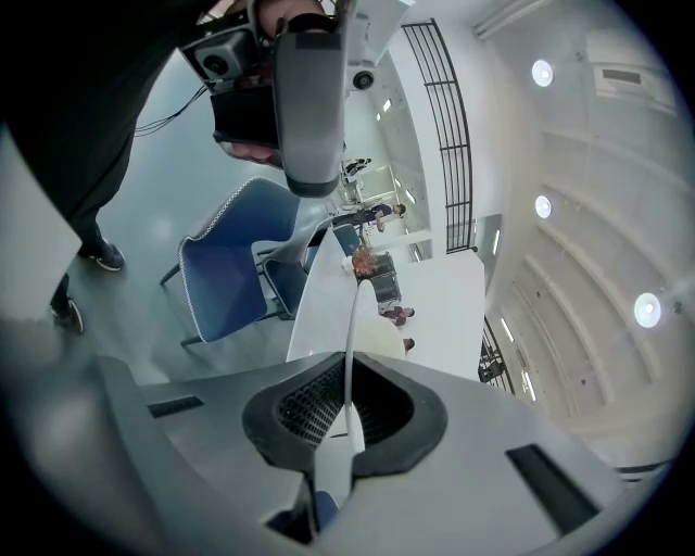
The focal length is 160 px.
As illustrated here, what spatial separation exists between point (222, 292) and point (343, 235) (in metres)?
1.038

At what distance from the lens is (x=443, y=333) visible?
308.8cm

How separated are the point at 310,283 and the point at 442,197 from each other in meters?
4.488

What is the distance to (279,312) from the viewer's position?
1.111 m

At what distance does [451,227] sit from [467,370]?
385.9 centimetres

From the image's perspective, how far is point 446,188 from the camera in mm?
3653

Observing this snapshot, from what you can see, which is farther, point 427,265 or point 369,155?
point 369,155

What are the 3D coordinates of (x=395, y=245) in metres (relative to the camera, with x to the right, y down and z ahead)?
(1.368, -0.837, 4.775)

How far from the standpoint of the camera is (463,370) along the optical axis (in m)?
2.477

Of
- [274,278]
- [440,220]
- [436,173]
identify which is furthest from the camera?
[440,220]

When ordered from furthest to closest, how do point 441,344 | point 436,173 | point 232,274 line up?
point 436,173
point 441,344
point 232,274

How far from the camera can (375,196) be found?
6.463 meters

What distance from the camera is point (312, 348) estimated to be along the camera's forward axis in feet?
1.982

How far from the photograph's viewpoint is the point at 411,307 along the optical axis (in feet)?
12.427

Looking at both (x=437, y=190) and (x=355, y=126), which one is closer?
(x=437, y=190)

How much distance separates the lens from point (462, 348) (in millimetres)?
2751

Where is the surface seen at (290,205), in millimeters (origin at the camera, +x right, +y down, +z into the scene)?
(-238, -272, 608)

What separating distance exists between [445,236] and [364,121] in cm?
480.9

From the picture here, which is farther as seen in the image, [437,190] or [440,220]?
[440,220]

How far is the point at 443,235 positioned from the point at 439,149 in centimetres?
236.2

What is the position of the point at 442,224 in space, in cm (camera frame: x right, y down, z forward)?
(263.6, -141.8, 422.8)

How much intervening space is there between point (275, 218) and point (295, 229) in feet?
0.563

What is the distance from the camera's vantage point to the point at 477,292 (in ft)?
11.427
